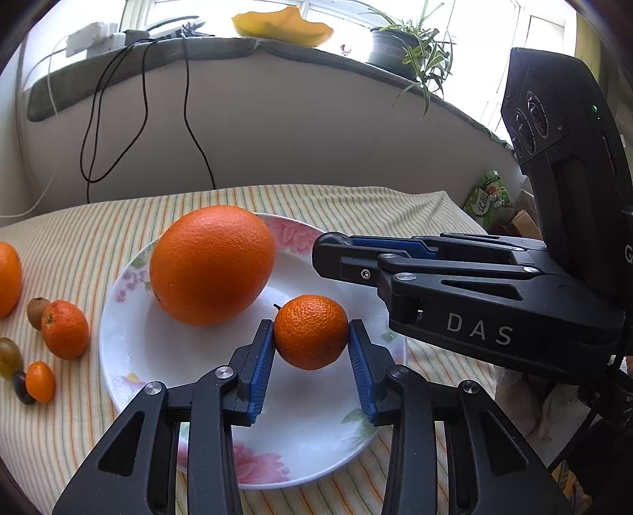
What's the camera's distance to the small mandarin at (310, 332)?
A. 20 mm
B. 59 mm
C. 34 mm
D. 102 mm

D

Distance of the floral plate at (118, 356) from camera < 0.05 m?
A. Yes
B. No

B

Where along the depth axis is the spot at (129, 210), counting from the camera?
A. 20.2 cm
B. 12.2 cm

A

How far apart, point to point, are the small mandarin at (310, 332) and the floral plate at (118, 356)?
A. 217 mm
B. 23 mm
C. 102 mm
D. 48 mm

C

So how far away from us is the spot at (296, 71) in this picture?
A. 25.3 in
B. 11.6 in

B

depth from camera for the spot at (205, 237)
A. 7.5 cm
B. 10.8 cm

B

